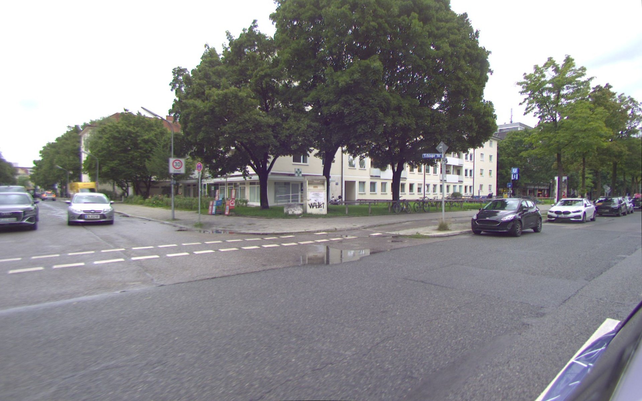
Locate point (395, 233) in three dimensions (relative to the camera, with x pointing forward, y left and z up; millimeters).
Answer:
(13190, -3127, -1416)

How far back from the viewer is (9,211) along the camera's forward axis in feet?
40.9

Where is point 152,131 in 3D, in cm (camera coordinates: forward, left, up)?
(4366, 2160, 830)

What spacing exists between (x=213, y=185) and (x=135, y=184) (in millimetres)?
13689

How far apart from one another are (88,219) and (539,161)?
79994 mm

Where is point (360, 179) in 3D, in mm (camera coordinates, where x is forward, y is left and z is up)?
(41166, -5445, 1985)

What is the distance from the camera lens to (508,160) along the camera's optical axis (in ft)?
232

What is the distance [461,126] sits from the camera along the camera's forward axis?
65.4ft

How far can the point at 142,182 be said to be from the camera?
49619 mm

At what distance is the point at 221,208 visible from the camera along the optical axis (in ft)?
81.0

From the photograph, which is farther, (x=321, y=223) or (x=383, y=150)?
(x=383, y=150)

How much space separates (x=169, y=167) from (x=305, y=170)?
18.2m

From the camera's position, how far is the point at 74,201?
1557cm

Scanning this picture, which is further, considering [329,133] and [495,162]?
[495,162]

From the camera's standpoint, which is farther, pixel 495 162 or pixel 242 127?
pixel 495 162

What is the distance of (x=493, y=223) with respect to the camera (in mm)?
12732

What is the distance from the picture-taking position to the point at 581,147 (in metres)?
27.0

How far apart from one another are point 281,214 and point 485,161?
58.7m

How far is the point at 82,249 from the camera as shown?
8967mm

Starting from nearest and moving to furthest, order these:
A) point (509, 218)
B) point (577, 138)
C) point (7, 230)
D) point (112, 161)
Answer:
point (509, 218), point (7, 230), point (577, 138), point (112, 161)

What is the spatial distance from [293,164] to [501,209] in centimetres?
2346

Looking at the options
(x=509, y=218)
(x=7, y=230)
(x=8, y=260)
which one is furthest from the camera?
(x=7, y=230)

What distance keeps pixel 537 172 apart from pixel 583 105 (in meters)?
50.6
